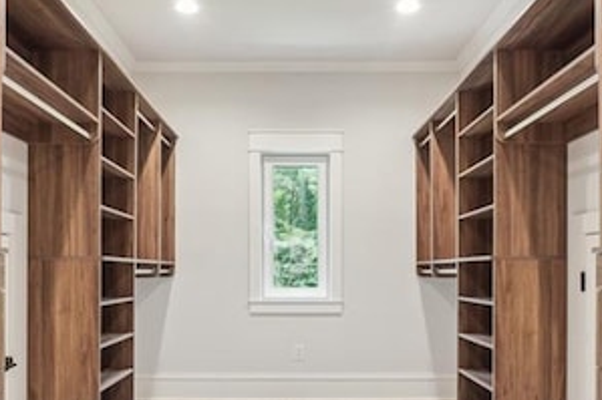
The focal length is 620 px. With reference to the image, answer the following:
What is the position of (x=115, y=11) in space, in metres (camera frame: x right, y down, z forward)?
(-1.26, -1.26, 4.42)

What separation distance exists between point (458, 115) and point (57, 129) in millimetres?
2335

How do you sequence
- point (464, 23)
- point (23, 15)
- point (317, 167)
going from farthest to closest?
point (317, 167)
point (464, 23)
point (23, 15)

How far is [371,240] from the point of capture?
535 centimetres

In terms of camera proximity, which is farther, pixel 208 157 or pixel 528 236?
pixel 208 157

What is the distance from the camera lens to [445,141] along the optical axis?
15.4 ft

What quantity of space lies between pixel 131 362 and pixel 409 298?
241cm

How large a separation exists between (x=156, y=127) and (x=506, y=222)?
8.65 feet

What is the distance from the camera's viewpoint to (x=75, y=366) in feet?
10.2

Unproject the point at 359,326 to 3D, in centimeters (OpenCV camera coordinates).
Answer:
(50, 110, 523)

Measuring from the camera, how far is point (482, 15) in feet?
14.9

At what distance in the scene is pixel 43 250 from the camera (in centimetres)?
315

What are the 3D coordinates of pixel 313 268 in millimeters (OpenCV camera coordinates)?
(106, 617, 5436)

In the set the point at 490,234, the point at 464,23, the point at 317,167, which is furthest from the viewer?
the point at 317,167

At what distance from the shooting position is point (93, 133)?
10.6ft

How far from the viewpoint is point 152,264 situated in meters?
4.60

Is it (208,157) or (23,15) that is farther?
(208,157)

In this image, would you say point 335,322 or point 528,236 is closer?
point 528,236

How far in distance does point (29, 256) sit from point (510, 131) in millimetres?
2515

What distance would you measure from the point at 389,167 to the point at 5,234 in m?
3.32

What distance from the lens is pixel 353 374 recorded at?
517 centimetres

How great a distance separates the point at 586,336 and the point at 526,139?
1.04 meters

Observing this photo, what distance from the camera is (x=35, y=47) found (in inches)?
126
